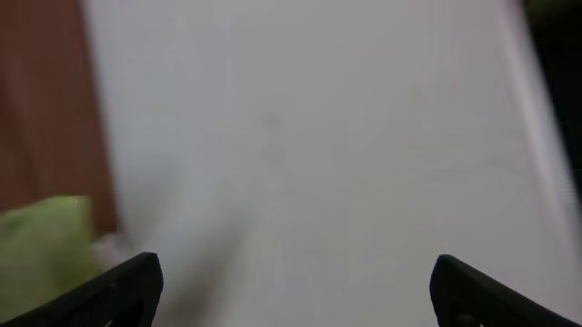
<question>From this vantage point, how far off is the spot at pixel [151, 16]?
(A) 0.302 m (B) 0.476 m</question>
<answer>(A)</answer>
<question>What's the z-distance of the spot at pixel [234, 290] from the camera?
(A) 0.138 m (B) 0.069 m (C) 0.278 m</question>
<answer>(C)</answer>
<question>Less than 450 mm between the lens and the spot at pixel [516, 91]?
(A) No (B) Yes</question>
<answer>(B)</answer>
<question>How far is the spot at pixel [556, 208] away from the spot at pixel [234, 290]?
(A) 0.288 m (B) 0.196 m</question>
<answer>(A)</answer>
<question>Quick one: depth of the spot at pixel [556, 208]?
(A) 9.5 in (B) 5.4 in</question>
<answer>(A)</answer>
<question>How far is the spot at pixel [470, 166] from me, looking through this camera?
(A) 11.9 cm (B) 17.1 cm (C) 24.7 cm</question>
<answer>(C)</answer>
